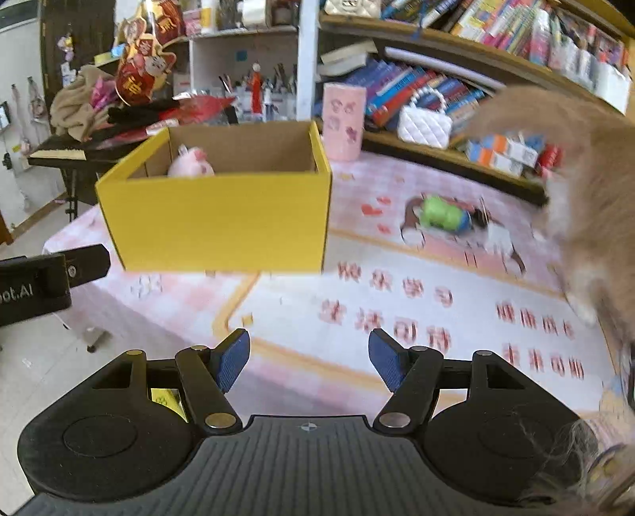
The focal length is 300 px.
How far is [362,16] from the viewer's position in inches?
18.60

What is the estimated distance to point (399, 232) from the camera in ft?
1.320

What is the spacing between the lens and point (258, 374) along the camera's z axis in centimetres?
23.3

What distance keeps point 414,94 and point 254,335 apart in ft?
2.082

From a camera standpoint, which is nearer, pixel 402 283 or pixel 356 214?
pixel 402 283

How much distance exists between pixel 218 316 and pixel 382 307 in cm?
16.4

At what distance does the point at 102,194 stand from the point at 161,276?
11.5 cm

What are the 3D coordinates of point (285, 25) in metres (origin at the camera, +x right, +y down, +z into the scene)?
(-0.062, -0.647, 0.608)

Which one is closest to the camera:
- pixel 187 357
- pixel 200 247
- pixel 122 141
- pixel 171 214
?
pixel 187 357

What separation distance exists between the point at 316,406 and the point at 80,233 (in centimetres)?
42.9

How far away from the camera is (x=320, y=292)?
1.009ft

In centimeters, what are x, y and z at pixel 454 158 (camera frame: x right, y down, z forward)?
(34.6, -24.9, 60.7)

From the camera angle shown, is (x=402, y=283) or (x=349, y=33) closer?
(x=402, y=283)

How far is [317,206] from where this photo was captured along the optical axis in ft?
0.895

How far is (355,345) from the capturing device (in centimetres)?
25.9

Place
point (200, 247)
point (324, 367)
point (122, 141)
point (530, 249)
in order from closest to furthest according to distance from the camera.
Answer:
point (324, 367) < point (200, 247) < point (530, 249) < point (122, 141)

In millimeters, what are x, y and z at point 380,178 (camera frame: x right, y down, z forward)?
(141, -166, 546)

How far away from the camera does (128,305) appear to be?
0.274 meters

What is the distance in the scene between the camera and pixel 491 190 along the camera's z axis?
1.883 feet

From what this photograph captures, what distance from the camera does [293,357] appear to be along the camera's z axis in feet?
0.809

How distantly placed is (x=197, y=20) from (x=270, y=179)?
2.826ft

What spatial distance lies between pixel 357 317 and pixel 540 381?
215 millimetres

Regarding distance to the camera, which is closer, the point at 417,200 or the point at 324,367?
the point at 324,367
